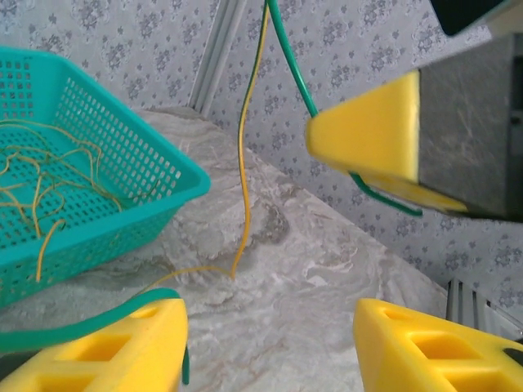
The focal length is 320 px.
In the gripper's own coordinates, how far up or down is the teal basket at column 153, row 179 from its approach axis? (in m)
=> You'd move 0.088 m down.
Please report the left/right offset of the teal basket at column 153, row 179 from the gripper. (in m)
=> I'd say 0.151 m left.
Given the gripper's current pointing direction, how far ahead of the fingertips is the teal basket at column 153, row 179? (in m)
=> Roughly 0.315 m ahead of the tips.
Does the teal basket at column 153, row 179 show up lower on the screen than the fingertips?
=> No.
